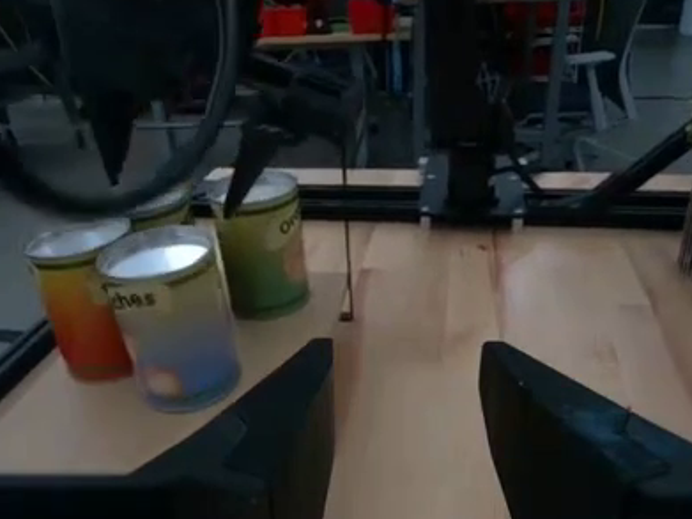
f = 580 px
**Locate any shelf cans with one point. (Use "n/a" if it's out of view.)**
(167, 310)

